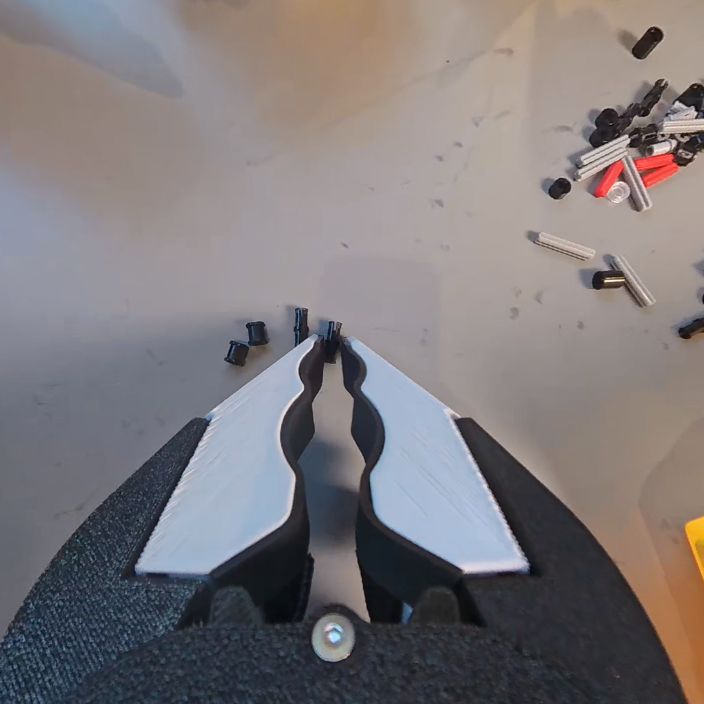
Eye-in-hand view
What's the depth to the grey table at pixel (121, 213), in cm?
16.0 cm
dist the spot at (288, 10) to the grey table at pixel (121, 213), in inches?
4.5 in
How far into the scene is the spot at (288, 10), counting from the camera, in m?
0.182 m
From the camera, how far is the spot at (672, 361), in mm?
165 mm
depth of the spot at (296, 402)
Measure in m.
0.099 m
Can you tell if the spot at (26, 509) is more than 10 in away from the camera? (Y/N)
N
